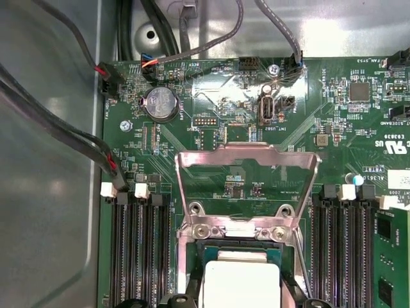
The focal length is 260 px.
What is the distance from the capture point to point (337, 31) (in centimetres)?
17.2

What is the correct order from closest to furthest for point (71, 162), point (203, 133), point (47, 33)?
point (47, 33), point (71, 162), point (203, 133)

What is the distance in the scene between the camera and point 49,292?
0.124 metres

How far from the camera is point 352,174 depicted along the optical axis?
0.153 metres

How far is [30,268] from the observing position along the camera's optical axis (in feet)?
0.366

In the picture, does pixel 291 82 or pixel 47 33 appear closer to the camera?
pixel 47 33

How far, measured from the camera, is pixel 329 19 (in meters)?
0.173

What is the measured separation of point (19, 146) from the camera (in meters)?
0.105

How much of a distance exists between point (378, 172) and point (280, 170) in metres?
0.058

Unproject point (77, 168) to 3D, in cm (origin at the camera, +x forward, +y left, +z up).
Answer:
(14.5, 7.3, -0.6)

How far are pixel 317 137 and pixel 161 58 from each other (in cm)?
10.4

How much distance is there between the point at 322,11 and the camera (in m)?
0.174

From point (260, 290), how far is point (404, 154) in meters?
0.117

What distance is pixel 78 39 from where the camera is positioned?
0.430 feet

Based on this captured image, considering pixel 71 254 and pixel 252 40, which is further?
pixel 252 40

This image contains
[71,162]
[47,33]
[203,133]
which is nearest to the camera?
[47,33]

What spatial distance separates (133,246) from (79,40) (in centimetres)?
12.2

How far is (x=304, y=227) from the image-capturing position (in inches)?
6.01

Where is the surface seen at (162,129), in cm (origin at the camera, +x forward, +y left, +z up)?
(16.5, 2.8, 1.7)

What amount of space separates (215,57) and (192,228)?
0.377 ft

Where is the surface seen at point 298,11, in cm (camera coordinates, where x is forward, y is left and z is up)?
(17.5, -6.5, 10.0)

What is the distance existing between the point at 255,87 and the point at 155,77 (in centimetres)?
6.5

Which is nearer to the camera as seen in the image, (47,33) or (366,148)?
(47,33)
